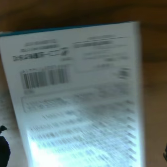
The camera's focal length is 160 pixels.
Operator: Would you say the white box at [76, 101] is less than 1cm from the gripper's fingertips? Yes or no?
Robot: No
